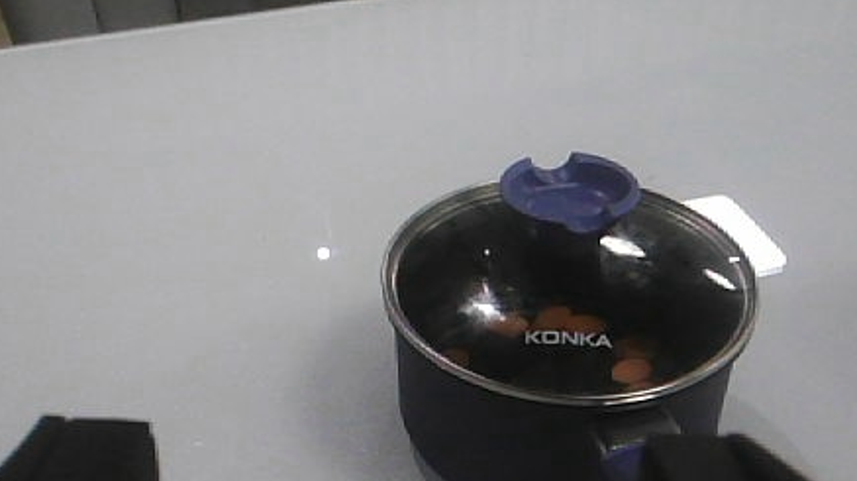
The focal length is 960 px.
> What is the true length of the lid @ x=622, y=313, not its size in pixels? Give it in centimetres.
16.7
